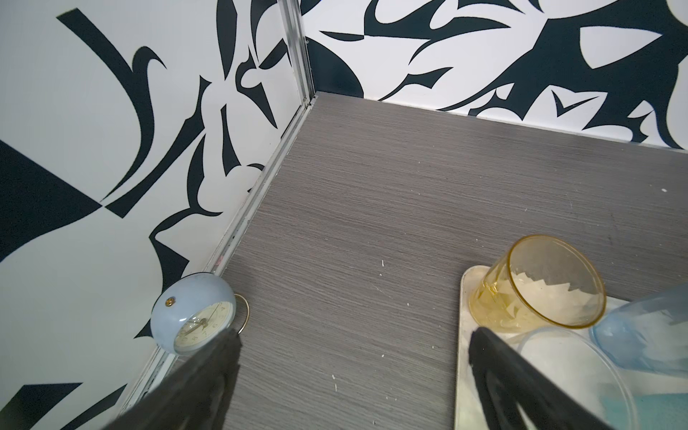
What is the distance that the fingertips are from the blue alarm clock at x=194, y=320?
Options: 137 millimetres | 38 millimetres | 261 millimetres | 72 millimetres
261 millimetres
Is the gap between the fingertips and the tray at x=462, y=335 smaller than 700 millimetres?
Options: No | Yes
Yes
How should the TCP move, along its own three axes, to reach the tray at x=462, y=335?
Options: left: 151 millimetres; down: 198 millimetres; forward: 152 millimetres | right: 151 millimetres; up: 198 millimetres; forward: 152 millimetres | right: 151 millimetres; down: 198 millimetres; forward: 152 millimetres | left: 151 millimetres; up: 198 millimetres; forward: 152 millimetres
right: 151 millimetres; down: 198 millimetres; forward: 152 millimetres
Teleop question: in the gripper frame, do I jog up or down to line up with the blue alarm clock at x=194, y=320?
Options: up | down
down
